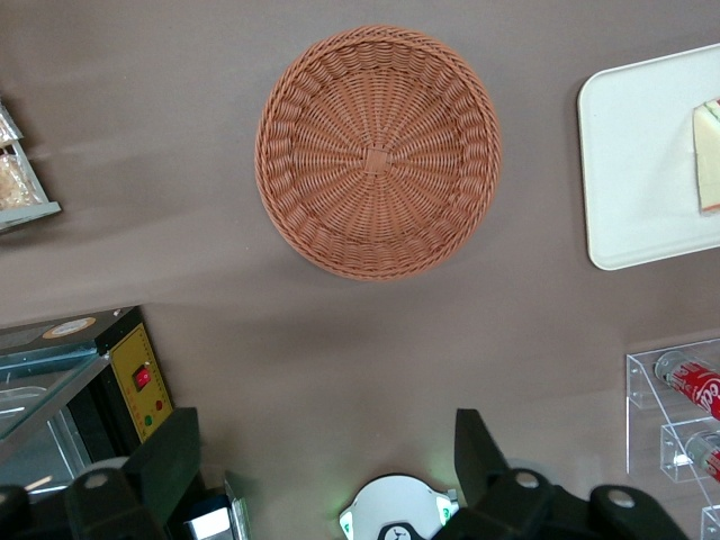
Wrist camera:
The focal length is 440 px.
Operator: Report fingertip-to-basket near (378, 141) range. Use metres.
Robot: 0.448m
